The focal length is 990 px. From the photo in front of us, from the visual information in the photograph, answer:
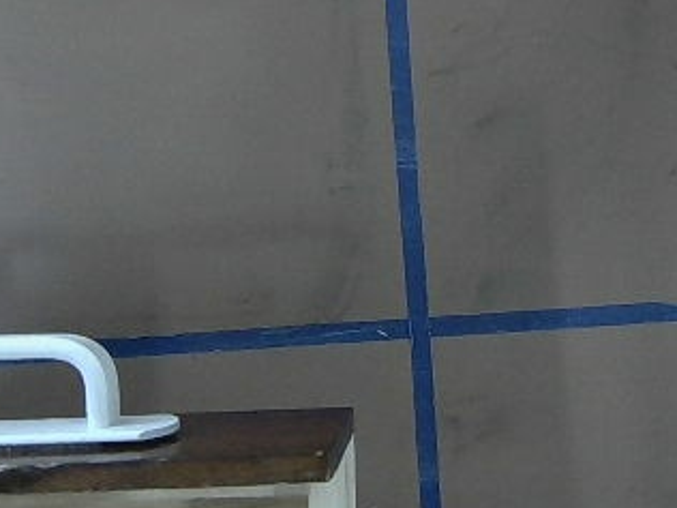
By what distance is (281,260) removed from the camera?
47.7 cm

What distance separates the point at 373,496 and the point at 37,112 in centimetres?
24.2

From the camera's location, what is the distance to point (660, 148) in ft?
1.470

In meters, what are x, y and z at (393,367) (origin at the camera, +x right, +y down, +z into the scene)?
(0.026, 0.054, 0.478)

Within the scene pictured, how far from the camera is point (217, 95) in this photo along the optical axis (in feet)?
1.538

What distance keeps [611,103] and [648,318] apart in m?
0.103

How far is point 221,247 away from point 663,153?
21.3 centimetres

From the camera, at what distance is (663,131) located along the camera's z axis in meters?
0.447

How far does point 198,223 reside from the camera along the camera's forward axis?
479mm

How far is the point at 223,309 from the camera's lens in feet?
1.586

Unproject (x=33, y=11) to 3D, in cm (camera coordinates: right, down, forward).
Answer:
(-14.0, -11.2, 47.3)

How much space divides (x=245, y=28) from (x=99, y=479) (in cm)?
23.3

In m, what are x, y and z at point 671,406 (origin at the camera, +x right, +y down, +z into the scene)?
(0.160, 0.074, 0.465)

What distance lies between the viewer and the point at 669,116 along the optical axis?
17.54 inches

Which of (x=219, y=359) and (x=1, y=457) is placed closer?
(x=1, y=457)

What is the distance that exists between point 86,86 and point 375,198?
0.472 ft

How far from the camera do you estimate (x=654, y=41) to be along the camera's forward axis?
442 millimetres

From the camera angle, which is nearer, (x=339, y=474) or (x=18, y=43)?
(x=339, y=474)

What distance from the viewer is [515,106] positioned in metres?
0.453

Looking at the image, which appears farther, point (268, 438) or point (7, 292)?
point (7, 292)

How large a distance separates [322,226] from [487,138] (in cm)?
8.8

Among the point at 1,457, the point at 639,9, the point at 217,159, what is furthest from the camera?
the point at 217,159

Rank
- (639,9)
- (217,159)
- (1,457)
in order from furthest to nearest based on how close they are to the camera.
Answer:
(217,159), (639,9), (1,457)
